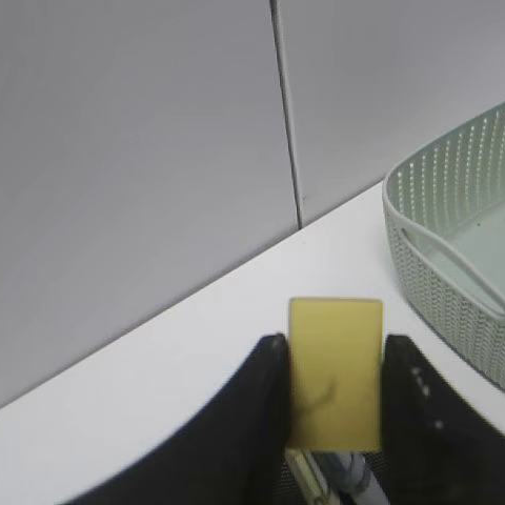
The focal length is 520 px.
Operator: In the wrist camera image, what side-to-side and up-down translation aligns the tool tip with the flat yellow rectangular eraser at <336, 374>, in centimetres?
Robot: Translate 0.0 cm right and 0.7 cm up.
